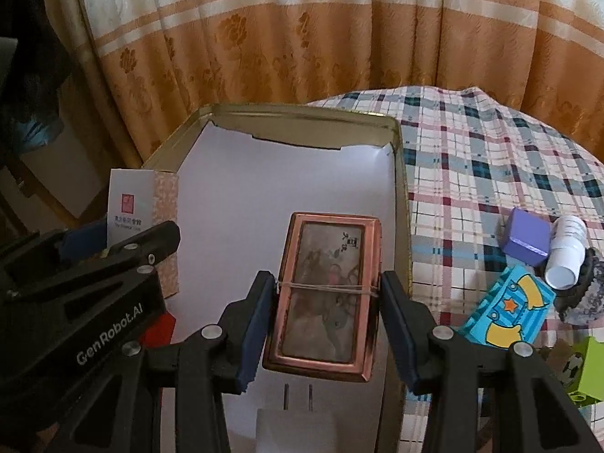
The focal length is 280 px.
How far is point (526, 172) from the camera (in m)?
0.249
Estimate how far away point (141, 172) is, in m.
0.131
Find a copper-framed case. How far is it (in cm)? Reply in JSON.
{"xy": [315, 302], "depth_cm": 10.7}
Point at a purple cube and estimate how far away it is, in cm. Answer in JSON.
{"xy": [526, 237], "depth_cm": 17.5}
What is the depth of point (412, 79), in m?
0.511
